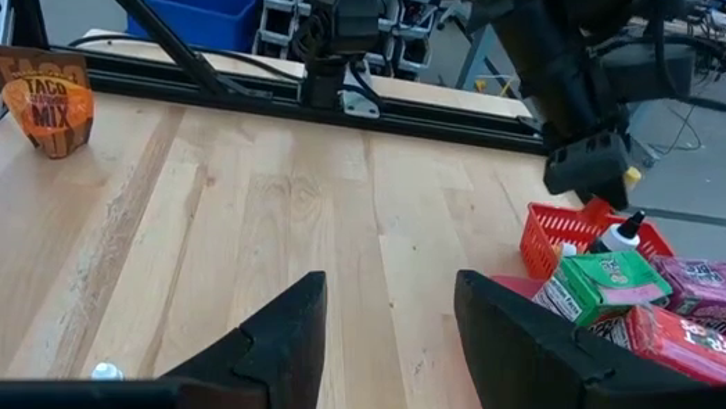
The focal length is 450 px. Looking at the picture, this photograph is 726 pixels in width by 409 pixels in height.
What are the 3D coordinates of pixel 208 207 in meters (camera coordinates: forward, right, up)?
(0.448, -0.156, -0.003)

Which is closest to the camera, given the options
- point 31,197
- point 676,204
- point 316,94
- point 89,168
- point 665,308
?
point 665,308

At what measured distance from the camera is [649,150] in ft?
9.015

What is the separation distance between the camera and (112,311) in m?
0.338

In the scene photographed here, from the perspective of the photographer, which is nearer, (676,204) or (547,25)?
(547,25)

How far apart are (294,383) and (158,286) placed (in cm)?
33.7

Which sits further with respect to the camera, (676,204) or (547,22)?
(676,204)

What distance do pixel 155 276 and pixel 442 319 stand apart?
253 mm

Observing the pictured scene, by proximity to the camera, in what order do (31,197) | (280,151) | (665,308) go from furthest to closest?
(280,151)
(31,197)
(665,308)

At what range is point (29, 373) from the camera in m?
0.289

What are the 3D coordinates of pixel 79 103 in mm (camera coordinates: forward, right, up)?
(431, -279, 99)

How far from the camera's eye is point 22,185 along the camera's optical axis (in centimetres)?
41.1

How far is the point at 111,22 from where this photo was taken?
2450 mm

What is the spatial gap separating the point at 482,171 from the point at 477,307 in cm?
55.3

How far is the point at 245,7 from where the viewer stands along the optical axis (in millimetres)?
2080

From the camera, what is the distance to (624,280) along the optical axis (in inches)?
12.65

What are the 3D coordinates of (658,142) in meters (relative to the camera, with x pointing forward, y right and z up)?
(2.926, 1.879, 0.396)

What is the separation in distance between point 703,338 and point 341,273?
0.888 ft

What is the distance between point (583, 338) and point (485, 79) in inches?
128.24

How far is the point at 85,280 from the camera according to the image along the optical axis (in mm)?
352

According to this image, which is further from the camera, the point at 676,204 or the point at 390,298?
the point at 676,204

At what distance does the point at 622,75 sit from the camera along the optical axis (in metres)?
0.355
